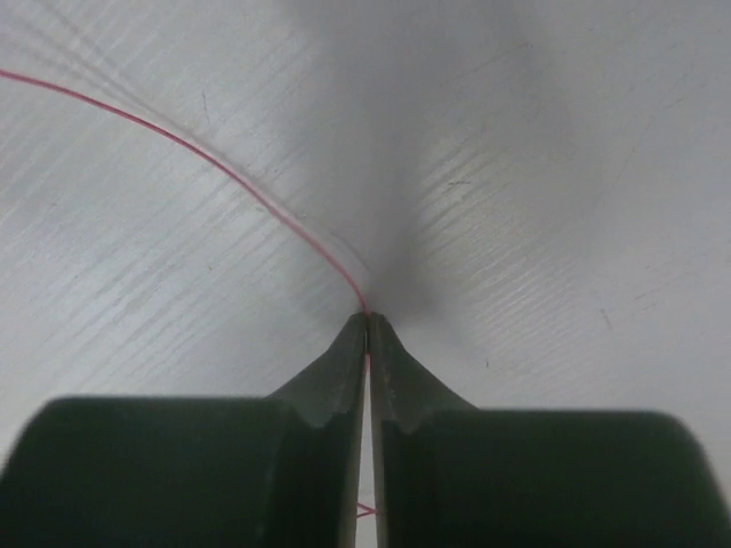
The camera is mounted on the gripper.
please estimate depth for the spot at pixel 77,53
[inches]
4.4 inches
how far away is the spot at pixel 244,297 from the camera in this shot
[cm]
14.9 centimetres
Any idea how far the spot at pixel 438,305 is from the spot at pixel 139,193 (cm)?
9.9 centimetres
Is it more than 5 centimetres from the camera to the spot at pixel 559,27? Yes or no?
yes
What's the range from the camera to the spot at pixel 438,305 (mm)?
153 millimetres
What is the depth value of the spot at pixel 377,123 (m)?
0.122 metres
